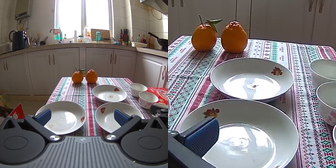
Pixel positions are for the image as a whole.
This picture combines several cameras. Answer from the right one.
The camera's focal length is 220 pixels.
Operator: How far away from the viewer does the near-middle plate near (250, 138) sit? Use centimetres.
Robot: ~35.0 cm
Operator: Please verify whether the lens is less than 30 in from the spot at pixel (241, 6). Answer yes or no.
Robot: no
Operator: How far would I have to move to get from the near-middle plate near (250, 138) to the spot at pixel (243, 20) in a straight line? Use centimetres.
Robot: ~102.8 cm
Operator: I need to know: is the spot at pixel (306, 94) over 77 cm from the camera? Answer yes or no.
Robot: no
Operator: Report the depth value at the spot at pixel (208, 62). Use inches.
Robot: ~23.6 in
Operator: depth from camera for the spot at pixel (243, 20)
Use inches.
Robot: ~49.9 in
